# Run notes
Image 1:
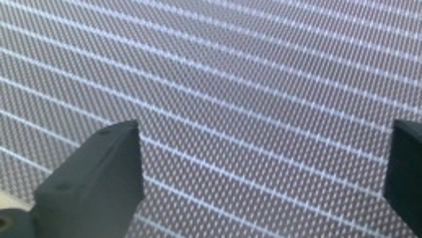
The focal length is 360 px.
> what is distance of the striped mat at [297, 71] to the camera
144 millimeters
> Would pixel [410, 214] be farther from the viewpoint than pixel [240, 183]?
no
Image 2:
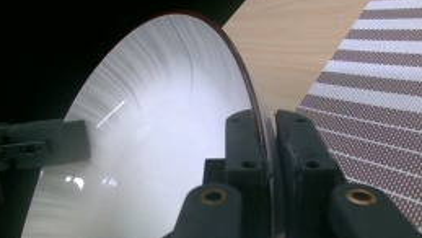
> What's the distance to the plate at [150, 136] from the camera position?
194 millimeters
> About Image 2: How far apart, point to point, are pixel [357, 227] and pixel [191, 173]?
119 millimeters
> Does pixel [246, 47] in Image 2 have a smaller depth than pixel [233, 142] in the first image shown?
no
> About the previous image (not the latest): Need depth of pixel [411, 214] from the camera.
83 millimeters
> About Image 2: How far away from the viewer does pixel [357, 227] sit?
59 millimeters
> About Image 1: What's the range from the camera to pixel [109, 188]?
79 millimeters
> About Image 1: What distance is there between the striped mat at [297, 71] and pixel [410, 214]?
72 millimeters
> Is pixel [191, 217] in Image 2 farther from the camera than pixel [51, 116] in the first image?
no
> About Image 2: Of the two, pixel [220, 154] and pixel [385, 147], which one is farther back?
pixel [385, 147]
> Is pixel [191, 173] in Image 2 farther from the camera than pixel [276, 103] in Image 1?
yes
